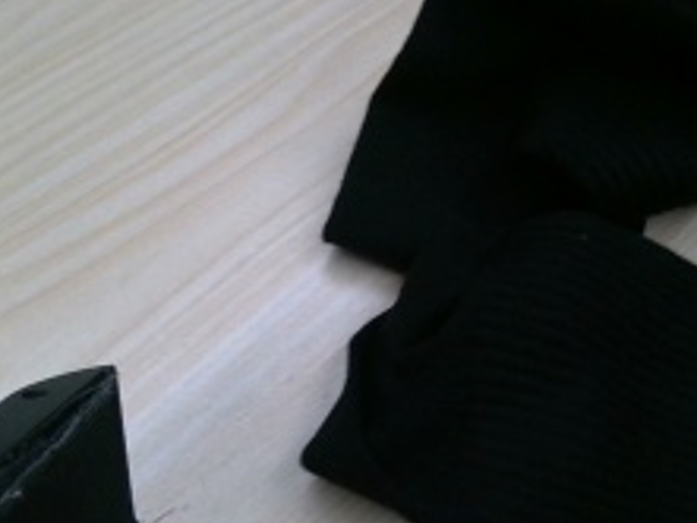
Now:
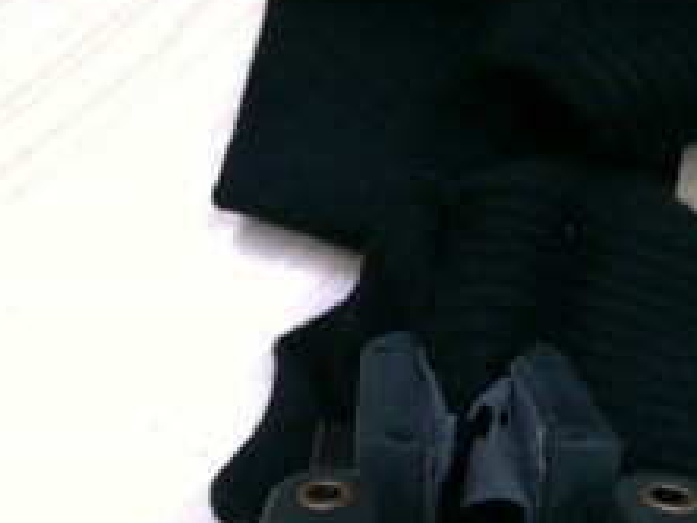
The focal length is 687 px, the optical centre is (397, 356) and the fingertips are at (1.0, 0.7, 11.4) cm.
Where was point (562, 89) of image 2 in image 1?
[568, 174]
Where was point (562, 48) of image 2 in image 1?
[569, 148]
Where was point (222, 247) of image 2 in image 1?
[315, 271]
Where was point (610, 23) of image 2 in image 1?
[601, 134]
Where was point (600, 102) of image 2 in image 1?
[598, 182]
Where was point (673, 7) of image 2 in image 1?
[642, 127]
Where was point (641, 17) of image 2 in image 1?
[622, 131]
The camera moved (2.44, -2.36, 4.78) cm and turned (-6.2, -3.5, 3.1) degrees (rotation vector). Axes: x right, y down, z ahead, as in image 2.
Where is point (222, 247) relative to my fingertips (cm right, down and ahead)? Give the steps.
In image 1: (315, 271)
Lens distortion: small
With the camera's turn undone = (315, 271) rotated by (6.2, 3.5, -3.1) degrees = (350, 198)
Disparity in x = 350 - 222 = 128 px
Pixels from centre = 350 - 397 = -47 px
Depth = (focal length · move right - pixels from centre · move ahead) / disparity = (687 · 2.44 - (-47) · 4.78) / 128 = (1676.28 - (-224.66)) / 128 = 1900.94 / 128 = 14.9 cm
Right of the camera = (x - centre x) · depth / focal length = (222 - 397) · 14.9 / 687 = -3.8 cm
Down from the camera = (y - centre y) · depth / focal length = (247 - 356) · 14.9 / 687 = -2.4 cm
Offset = (right, down, depth) - fingertips = (-3.8, -2.4, 14.9) - (1.0, 0.7, 11.4) = (-4.8, -3.1, 3.5) cm
Between the fingers? no
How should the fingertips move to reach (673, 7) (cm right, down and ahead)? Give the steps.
In image 1: (642, 127)
Lens distortion: small, but the parallax is too slight for a reliable depth
Depth ≈ 12.0 cm
Right of the camera = (x - centre x) · depth / focal length = (673 - 397) · 12.0 / 687 = 4.8 cm
Down from the camera = (y - centre y) · depth / focal length = (7 - 356) · 12.0 / 687 = -6.1 cm
Offset = (right, down, depth) - fingertips = (4.8, -6.1, 12.0) - (1.0, 0.7, 11.4) = (3.8, -6.8, 0.6) cm
Between the fingers? no
